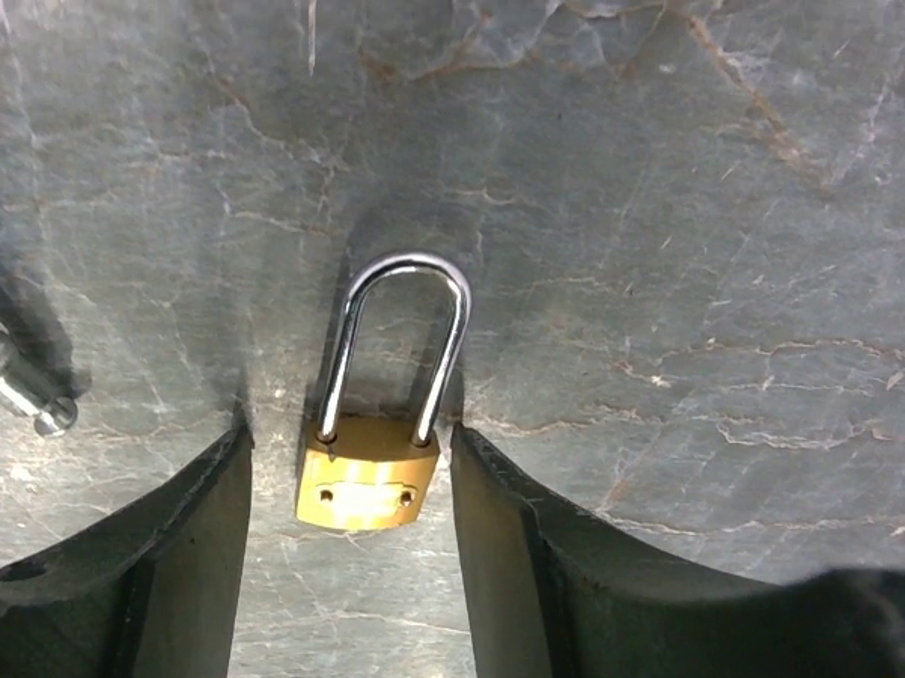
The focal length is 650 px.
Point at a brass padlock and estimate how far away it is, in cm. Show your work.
Pixel: (369, 463)
Opposite edges: (328, 379), (438, 403)
Size in pixels = sqrt((438 - 328)^2 + (403 - 379)^2) = 113 px
Real size: about 2.5 cm
Distance from the camera = focal length * real size / size in pixels = 650 * 2.5 / 113 = 14.4 cm
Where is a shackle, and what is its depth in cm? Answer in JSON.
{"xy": [404, 262], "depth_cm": 12.0}
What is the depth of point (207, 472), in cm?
11.4
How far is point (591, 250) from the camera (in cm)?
12.3
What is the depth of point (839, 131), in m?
0.110
